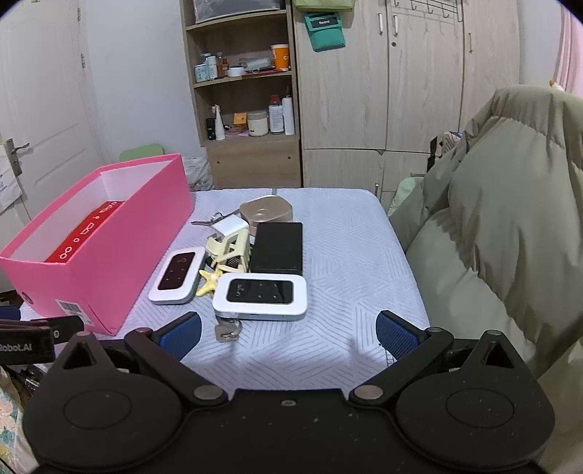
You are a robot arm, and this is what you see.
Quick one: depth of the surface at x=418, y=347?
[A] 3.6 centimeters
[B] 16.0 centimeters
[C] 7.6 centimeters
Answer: C
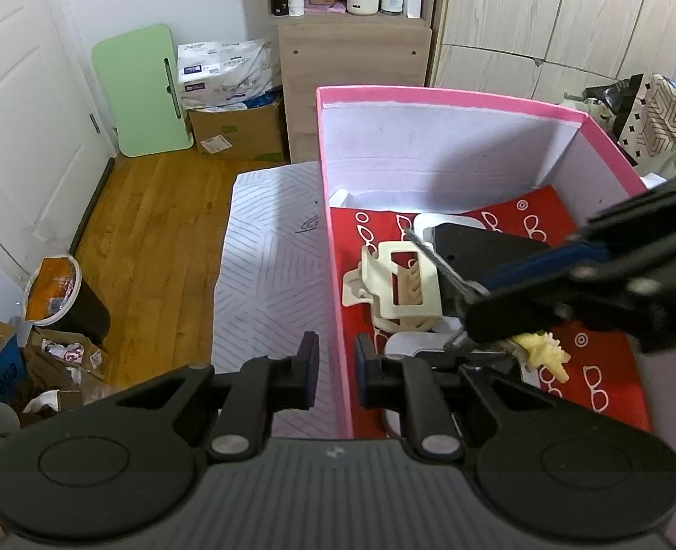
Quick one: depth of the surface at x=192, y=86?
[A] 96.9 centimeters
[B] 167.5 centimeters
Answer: A
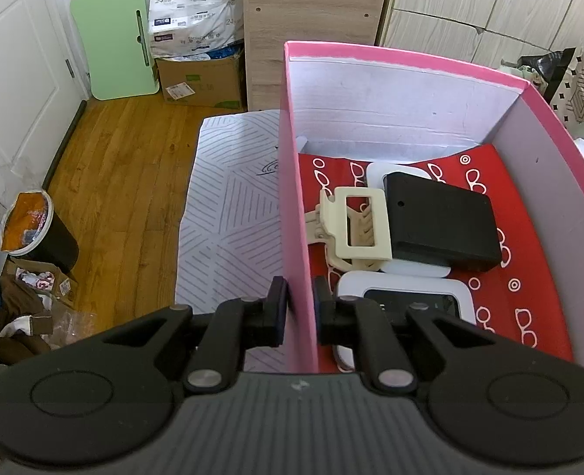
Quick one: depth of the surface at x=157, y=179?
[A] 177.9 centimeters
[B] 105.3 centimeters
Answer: B
